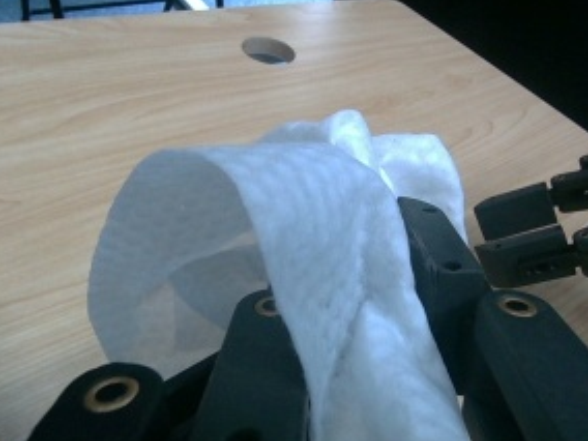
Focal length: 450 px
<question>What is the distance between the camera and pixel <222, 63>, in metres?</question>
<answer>around 0.387 metres</answer>
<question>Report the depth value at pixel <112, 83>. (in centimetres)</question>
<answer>around 33.9 centimetres</answer>
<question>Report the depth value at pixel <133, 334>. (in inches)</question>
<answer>around 4.4 inches</answer>
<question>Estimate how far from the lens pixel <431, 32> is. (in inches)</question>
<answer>around 20.7 inches</answer>
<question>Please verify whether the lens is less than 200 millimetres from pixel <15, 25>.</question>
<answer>no</answer>
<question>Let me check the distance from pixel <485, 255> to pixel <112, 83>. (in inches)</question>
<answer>around 11.2 inches</answer>
